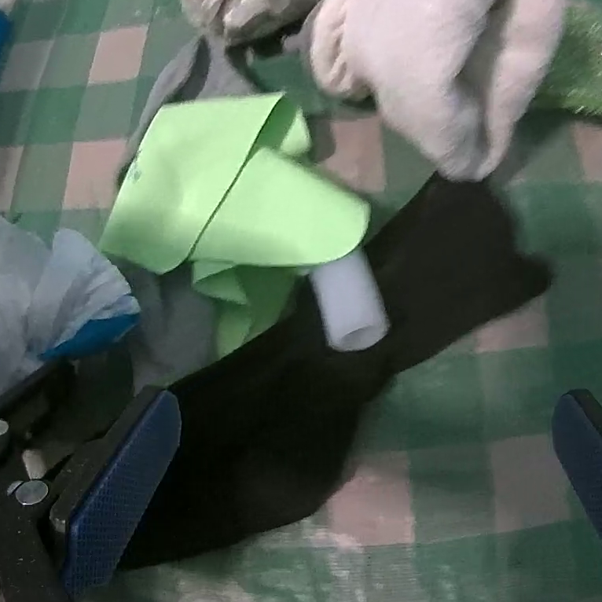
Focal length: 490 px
**If your backpack had only a little room left, which would be harder to squeeze in: the white tube or the towel seen at [443, 23]?**
The towel.

**Lit by the same flash from equal distance, which of the white tube or the towel seen at [443, 23] would block more of the light?**
The towel.

